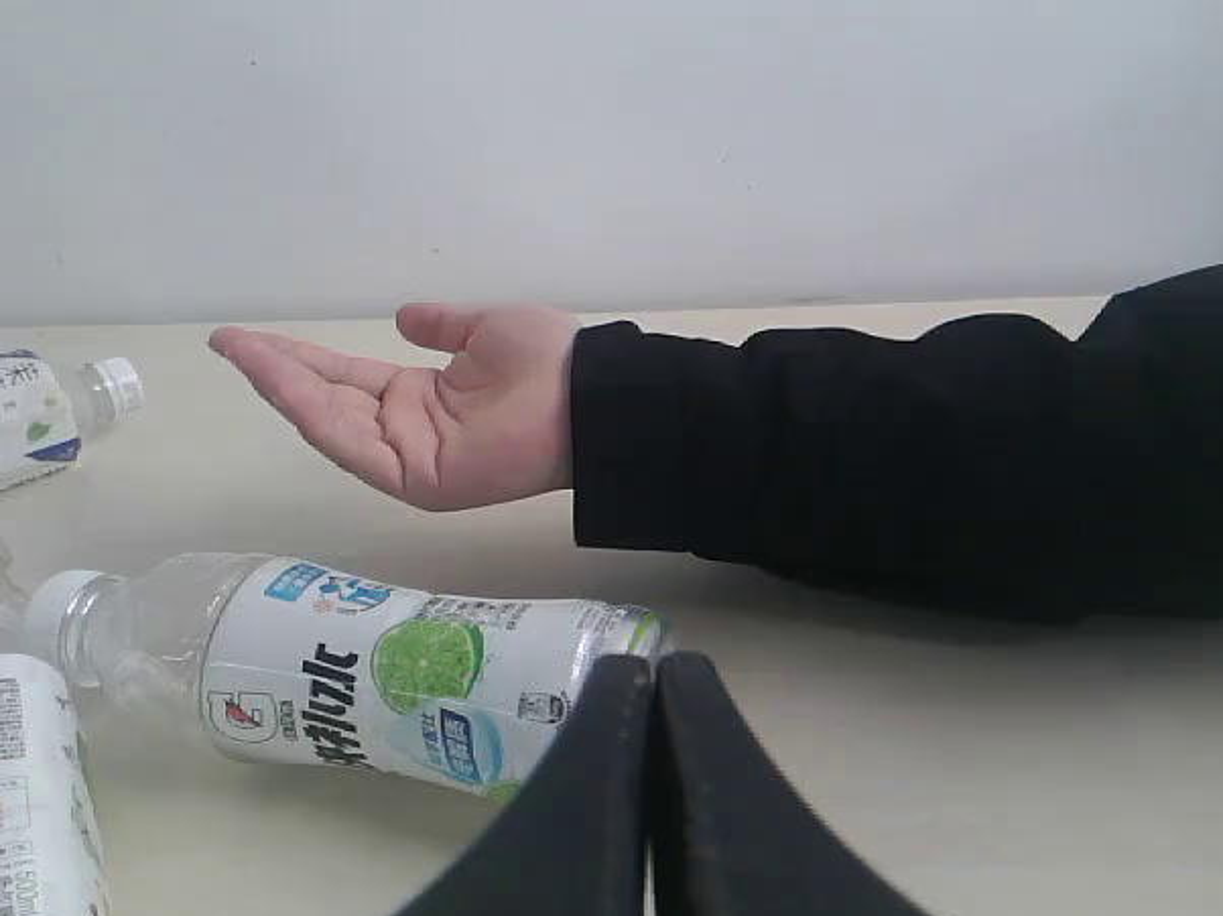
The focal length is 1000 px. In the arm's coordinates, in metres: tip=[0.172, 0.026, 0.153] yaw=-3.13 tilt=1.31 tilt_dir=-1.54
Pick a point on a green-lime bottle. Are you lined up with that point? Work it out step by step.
Green-lime bottle: pixel (356, 671)
Spot straight below the gripper: below the image
Gap right in the image ≈ -0.093 m
Gap up in the image ≈ 0.130 m
Image right, in the arm's axes = (cos(yaw), sin(yaw)) = (cos(-3.13), sin(-3.13)) = (-1.000, -0.012)
Image up, in the arm's axes = (-sin(yaw), cos(yaw)) = (0.012, -1.000)
Move = gap right × image right + gap up × image up = -0.093 × (-1.000, -0.012) + 0.130 × (0.012, -1.000) = (0.095, -0.129) m
Target = tip + move = (0.172, 0.026) + (0.095, -0.129) = (0.267, -0.103) m
Distance to move = √(0.095² + (-0.129)²) = 0.160 m
Lined up (within 0.02 m)? 0.160 ≥ 0.02, so no
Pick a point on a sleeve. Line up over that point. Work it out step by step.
Sleeve: pixel (915, 468)
Spot straight below the gripper: below the image
Gap right in the image ≈ 0.086 m
Gap up in the image ≈ 0.197 m
Image right, in the arm's axes = (cos(yaw), sin(yaw)) = (cos(-3.13), sin(-3.13)) = (-1.000, -0.012)
Image up, in the arm's axes = (-sin(yaw), cos(yaw)) = (0.012, -1.000)
Move = gap right × image right + gap up × image up = 0.086 × (-1.000, -0.012) + 0.197 × (0.012, -1.000) = (-0.084, -0.198) m
Target = tip + move = (0.172, 0.026) + (-0.084, -0.198) = (0.088, -0.172) m
Distance to move = √((-0.084)² + (-0.198)²) = 0.215 m
Lined up already (within 0.02 m)? 0.215 ≥ 0.02, so no
